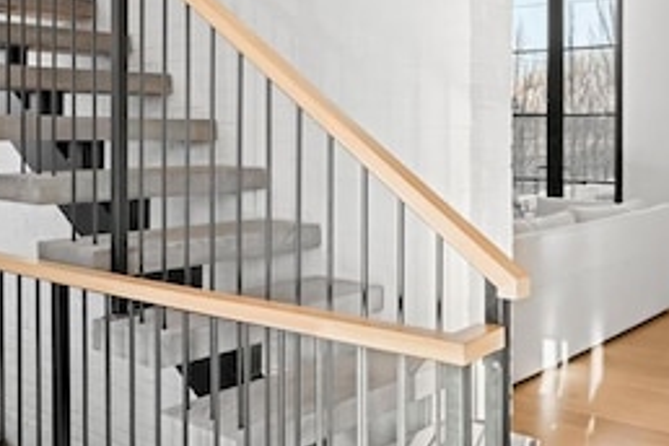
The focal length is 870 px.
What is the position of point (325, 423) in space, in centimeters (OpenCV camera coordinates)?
(-2, 42, 189)

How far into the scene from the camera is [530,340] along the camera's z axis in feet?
15.4

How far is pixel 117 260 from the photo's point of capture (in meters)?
2.76

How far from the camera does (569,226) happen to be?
5.15 metres

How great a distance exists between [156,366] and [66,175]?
80cm

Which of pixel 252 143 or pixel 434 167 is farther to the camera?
pixel 252 143

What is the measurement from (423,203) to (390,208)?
161cm

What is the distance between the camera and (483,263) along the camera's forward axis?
1.88 meters

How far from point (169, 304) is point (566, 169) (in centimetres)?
733

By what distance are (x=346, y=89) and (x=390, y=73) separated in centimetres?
24

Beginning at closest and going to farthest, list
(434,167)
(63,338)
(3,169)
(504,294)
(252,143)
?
(504,294) → (63,338) → (434,167) → (252,143) → (3,169)

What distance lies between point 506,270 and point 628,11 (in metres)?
7.26

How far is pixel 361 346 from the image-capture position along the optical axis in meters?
1.86

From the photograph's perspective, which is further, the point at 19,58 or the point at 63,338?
the point at 19,58

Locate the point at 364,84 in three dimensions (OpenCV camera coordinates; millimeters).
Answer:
(125, -588, 3605)

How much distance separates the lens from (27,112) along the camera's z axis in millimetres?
3238

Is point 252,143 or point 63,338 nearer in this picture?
point 63,338

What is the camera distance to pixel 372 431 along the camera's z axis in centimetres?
282

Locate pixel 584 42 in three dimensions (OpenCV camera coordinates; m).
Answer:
(2.53, -1.84, 8.69)

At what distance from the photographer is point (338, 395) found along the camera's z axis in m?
2.90

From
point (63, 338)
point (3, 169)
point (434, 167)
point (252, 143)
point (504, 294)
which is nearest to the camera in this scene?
point (504, 294)

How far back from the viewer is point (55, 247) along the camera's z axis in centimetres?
291

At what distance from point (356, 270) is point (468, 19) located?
3.96 feet
